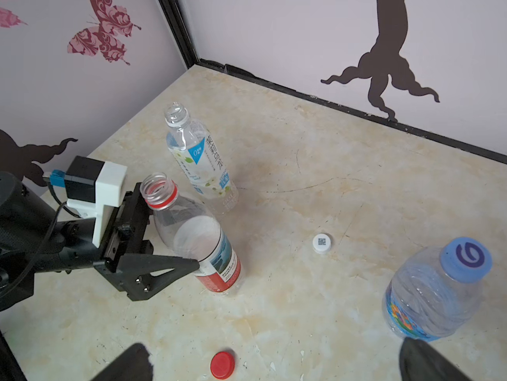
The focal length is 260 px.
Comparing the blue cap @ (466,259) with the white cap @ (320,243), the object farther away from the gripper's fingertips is the white cap.
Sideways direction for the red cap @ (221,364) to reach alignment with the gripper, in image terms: right.
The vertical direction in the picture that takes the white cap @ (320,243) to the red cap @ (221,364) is down.
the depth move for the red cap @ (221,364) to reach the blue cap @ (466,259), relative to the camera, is closer
